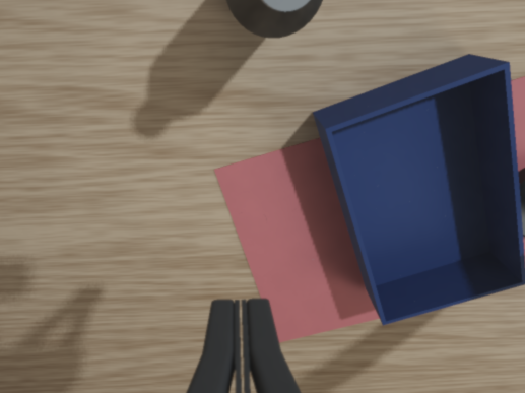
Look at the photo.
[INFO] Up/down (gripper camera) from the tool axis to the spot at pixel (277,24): up
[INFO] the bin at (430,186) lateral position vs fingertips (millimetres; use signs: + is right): 217
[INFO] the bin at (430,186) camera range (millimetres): 443
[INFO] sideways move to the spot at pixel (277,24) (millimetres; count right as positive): 24
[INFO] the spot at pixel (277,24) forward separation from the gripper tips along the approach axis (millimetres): 131
